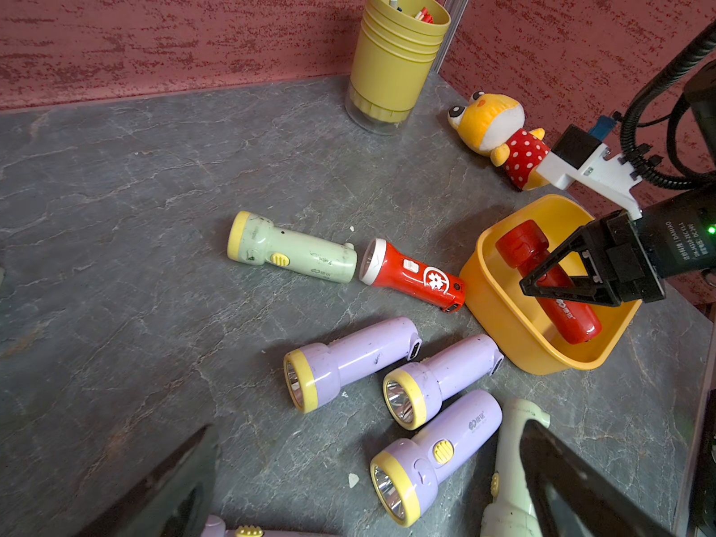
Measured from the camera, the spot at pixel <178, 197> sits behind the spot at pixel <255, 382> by 7.4 centimetres.
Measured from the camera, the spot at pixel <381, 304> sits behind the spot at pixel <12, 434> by 12.2 centimetres.
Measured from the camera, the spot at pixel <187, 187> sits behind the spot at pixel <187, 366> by 8.9 centimetres.
